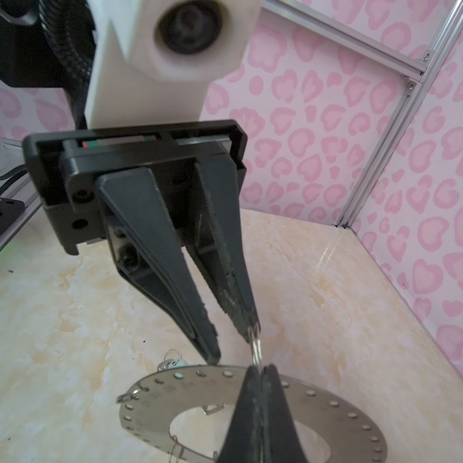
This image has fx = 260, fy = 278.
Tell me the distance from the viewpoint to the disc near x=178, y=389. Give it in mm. 117 mm
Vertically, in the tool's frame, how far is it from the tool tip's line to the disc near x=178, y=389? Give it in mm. down 23 mm
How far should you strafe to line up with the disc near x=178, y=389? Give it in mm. left 37 mm
